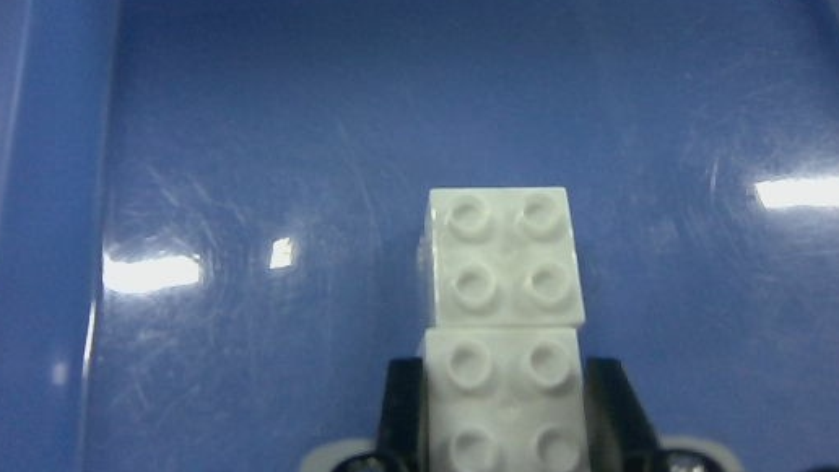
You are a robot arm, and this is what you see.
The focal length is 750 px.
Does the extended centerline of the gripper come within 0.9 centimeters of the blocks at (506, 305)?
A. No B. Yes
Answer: A
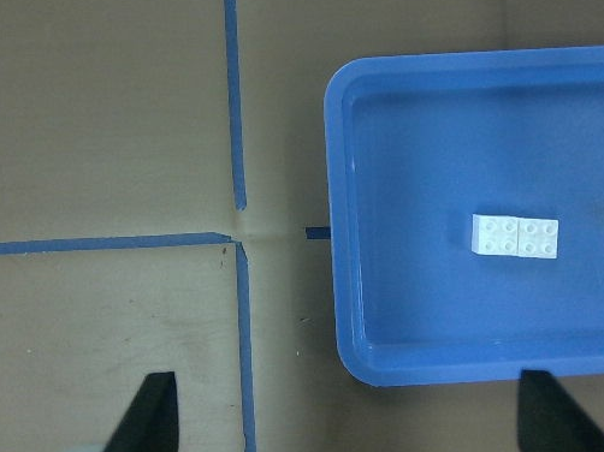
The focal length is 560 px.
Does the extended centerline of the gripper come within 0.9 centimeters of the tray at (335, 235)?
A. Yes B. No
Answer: B
